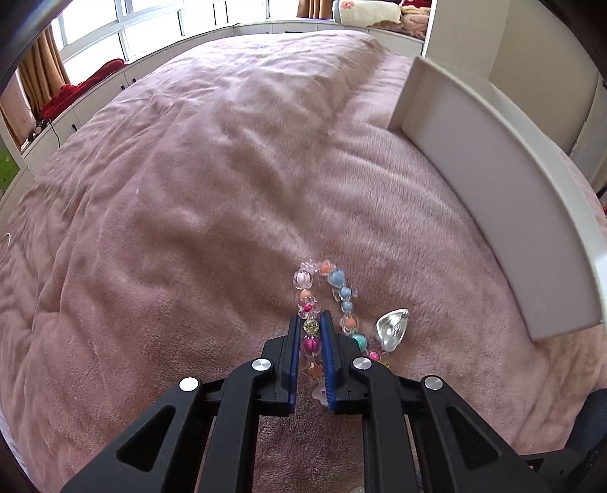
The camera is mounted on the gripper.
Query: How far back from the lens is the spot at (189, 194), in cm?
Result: about 15.1 centimetres
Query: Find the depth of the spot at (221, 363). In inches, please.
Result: about 4.7 inches
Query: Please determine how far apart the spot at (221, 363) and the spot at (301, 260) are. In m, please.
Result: about 0.080 metres
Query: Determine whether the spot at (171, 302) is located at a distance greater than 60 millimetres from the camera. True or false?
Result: true
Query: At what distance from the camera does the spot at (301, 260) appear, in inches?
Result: about 5.8 inches
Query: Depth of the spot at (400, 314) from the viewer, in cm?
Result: about 12.9 centimetres
